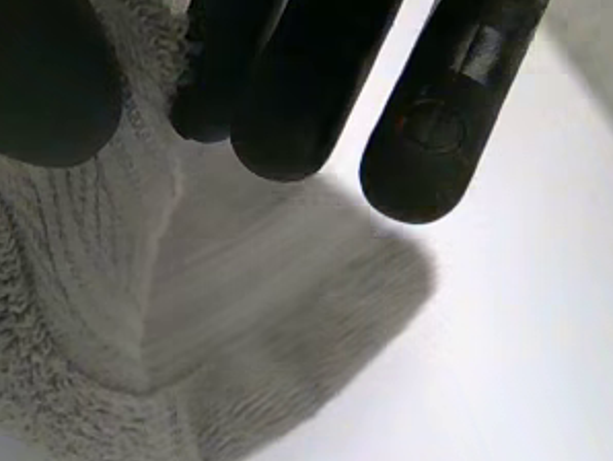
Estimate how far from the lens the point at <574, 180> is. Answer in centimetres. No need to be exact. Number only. 60
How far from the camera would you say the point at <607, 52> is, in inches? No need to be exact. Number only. 27
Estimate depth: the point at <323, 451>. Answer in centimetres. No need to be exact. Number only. 32
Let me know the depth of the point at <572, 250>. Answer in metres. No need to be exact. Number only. 0.54
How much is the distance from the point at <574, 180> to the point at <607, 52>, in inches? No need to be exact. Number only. 6
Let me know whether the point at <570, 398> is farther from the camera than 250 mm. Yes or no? Yes.
